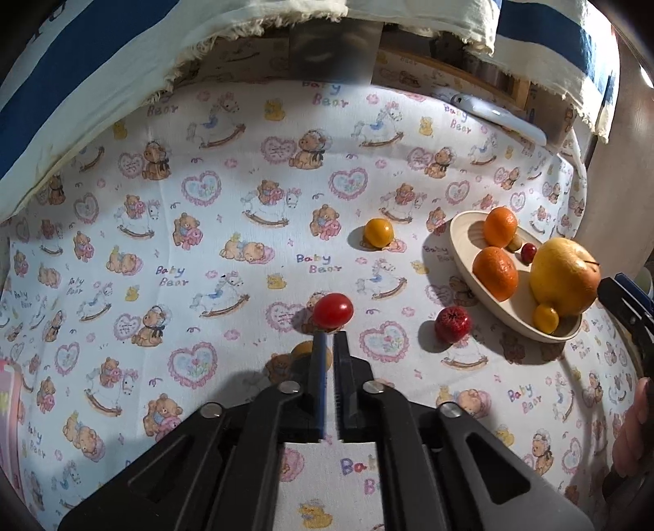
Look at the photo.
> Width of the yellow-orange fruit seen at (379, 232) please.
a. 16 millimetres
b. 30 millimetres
b.
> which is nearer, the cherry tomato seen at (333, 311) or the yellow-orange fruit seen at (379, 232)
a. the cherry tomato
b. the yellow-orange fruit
a.
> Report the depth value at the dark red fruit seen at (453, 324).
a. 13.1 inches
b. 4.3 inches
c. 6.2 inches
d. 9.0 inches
c.
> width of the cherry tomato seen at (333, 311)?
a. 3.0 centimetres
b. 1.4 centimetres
a.
